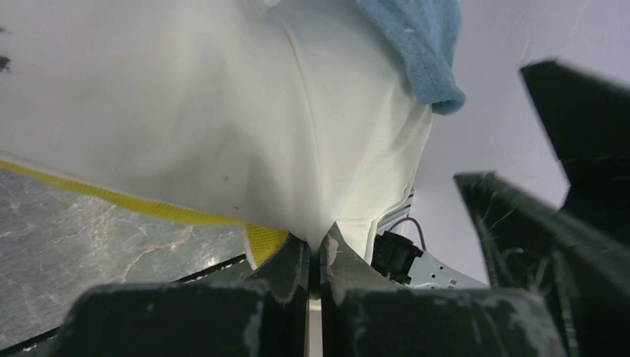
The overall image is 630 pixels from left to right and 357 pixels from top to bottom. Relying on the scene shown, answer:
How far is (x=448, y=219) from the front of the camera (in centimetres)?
81.6

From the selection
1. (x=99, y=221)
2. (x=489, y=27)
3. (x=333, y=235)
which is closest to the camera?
(x=333, y=235)

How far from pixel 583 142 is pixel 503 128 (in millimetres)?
619

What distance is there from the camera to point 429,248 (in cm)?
86.1

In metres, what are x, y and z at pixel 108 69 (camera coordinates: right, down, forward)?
(-0.094, -0.048, 0.140)

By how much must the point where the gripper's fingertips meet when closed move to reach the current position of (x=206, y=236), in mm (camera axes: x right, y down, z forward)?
(-129, 47, 222)

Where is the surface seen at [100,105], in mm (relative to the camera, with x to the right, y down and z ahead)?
(-98, -33, 142)

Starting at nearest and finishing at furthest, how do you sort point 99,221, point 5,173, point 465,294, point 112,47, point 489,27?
point 465,294 < point 112,47 < point 5,173 < point 99,221 < point 489,27

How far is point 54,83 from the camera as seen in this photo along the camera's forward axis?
14.1 centimetres

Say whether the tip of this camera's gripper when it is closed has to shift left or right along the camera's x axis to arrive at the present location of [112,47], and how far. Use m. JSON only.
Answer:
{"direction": "left", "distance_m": 0.089}

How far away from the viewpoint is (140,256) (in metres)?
0.313

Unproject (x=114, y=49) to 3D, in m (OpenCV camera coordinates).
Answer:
(-0.090, -0.057, 0.140)

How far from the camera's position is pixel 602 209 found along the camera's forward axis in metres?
0.163

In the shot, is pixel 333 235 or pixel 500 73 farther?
pixel 500 73

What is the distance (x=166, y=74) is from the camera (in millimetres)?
141

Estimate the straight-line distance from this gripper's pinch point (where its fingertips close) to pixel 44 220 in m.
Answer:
0.230

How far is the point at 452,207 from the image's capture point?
804mm

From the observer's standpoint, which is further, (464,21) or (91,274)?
(464,21)

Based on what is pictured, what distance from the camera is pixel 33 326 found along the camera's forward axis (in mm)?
260

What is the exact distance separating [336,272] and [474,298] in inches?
2.02

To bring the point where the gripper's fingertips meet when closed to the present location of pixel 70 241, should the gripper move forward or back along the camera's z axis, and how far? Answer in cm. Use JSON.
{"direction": "forward", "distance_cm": 11.2}

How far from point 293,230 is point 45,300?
0.874 ft

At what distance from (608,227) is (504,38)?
0.664 meters

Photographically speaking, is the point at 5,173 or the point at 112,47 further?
the point at 5,173

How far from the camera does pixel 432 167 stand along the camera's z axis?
81.8 cm

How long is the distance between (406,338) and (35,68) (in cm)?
18.4

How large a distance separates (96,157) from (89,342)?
142 millimetres
